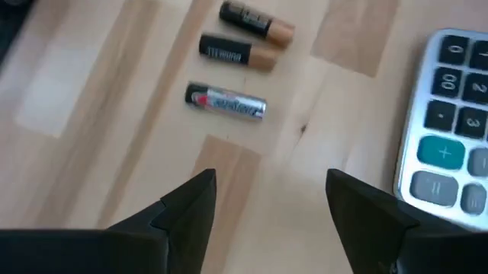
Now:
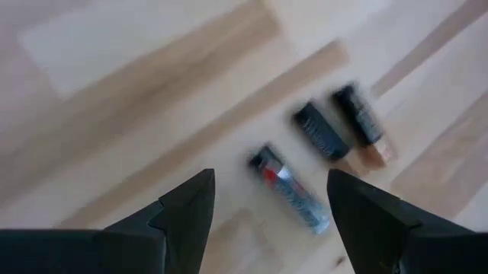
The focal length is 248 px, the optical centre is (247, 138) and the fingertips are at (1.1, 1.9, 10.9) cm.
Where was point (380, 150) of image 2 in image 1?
[277, 31]
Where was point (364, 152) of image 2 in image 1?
[267, 42]
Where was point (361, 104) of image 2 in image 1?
[241, 8]
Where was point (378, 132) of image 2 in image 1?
[266, 19]
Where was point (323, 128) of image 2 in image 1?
[223, 44]
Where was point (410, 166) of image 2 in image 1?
[322, 25]
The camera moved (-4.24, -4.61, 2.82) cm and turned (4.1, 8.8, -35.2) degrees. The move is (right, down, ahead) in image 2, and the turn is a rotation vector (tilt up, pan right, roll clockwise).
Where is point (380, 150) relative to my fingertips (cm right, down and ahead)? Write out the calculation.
In image 1: (277, 31)
Lens distortion: small
Corrected for the turn = (277, 31) rotated by (-4.1, -8.8, 35.2) degrees = (289, 76)
Shift in x = 289 - 380 = -91 px
Pixels from centre = 289 - 247 = 42 px
Depth = (focal length × move right - pixels from centre × move ahead) / shift = (248 × (-4.24) - 42 × 2.82) / (-91) = (-1051.52 - 118.44) / (-91) = -1169.96 / (-91) = 12.9 cm
Right of the camera = (x - centre x) × depth / focal length = (380 - 247) × 12.9 / 248 = 6.9 cm
Down from the camera = (y - centre y) × depth / focal length = (150 - 138) × 12.9 / 248 = 0.6 cm
From the fingertips = (right, down, depth) - fingertips = (6.9, 0.6, 12.9) - (1.1, 1.9, 10.9) = (5.8, -1.3, 2.0) cm
Between the fingers? no
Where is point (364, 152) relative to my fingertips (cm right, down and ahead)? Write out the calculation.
In image 1: (267, 42)
Lens distortion: small
Corrected for the turn = (267, 42) rotated by (-4.1, -8.8, 35.2) degrees = (276, 79)
Shift in x = 276 - 364 = -88 px
Pixels from centre = 276 - 247 = 29 px
Depth = (focal length × move right - pixels from centre × move ahead) / shift = (248 × (-4.24) - 29 × 2.82) / (-88) = (-1051.52 - 81.78) / (-88) = -1133.3 / (-88) = 12.9 cm
Right of the camera = (x - centre x) × depth / focal length = (364 - 247) × 12.9 / 248 = 6.1 cm
Down from the camera = (y - centre y) × depth / focal length = (152 - 138) × 12.9 / 248 = 0.7 cm
From the fingertips = (right, down, depth) - fingertips = (6.1, 0.7, 12.9) - (1.1, 1.9, 10.9) = (5.0, -1.2, 2.0) cm
Between the fingers? no
